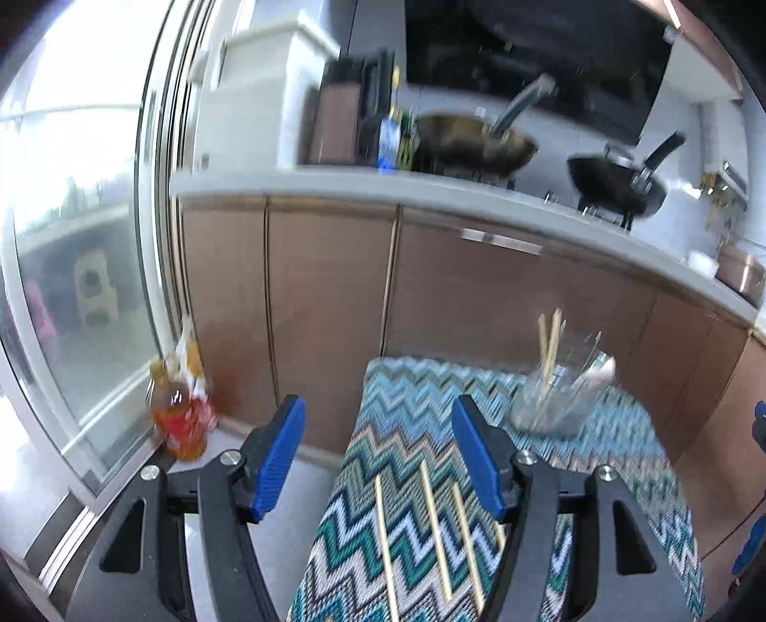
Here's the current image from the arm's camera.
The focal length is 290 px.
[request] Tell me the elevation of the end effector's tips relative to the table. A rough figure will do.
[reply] 23 cm
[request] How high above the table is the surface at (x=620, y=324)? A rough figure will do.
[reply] 16 cm
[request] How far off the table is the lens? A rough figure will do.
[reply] 32 cm
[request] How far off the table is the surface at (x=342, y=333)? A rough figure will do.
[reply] 2 cm
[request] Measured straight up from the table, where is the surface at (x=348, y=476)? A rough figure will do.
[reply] 0 cm
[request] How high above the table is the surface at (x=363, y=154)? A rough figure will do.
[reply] 37 cm
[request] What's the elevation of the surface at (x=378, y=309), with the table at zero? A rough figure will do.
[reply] 9 cm
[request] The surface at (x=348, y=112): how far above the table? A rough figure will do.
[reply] 46 cm
